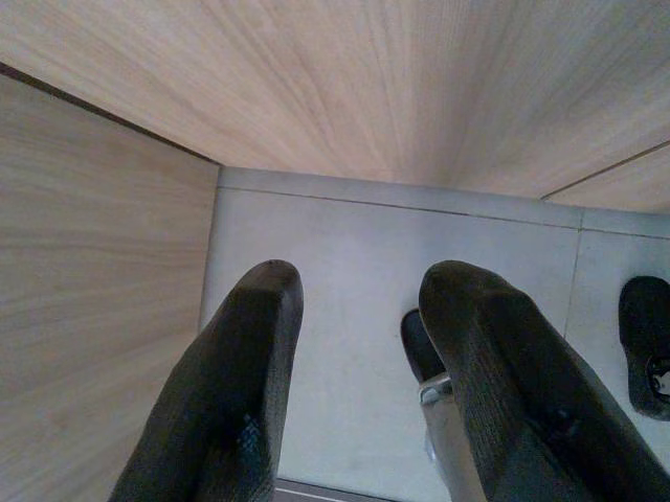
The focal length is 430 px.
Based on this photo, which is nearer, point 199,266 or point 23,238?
point 23,238

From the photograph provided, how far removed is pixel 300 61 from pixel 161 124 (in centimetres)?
27.0

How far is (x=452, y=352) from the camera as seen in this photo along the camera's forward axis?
0.085 meters

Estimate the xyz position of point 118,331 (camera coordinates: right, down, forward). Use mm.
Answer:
(-268, 101, 516)

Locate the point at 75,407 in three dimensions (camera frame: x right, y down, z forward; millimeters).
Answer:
(-289, 175, 464)

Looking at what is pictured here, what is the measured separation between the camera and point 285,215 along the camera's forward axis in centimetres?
70.3

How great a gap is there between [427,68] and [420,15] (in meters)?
0.047

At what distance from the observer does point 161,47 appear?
236 millimetres

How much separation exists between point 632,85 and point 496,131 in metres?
0.109

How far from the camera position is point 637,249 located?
61.7 cm

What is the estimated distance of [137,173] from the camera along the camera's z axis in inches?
19.84

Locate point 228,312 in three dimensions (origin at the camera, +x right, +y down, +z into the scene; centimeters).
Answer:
(-1.9, 1.1, 7.2)

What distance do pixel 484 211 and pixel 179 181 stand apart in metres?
0.453

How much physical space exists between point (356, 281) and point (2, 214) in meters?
0.464

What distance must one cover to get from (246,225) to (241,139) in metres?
0.271

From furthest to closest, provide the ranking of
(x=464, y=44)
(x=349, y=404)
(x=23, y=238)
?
(x=349, y=404) > (x=23, y=238) > (x=464, y=44)

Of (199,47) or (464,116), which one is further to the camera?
(464,116)

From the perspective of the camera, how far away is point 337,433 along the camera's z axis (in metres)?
0.697

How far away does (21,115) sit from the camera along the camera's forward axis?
1.164 ft

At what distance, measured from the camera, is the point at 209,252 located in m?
0.725

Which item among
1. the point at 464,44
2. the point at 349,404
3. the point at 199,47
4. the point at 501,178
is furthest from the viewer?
the point at 349,404

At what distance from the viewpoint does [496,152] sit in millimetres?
363
